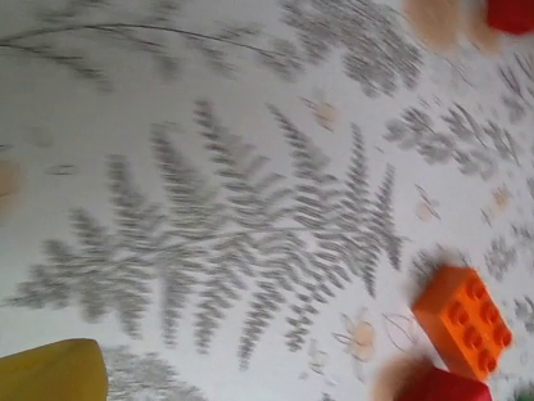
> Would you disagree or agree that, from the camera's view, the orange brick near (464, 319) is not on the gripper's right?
disagree
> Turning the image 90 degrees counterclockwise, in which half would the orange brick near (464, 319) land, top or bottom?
top
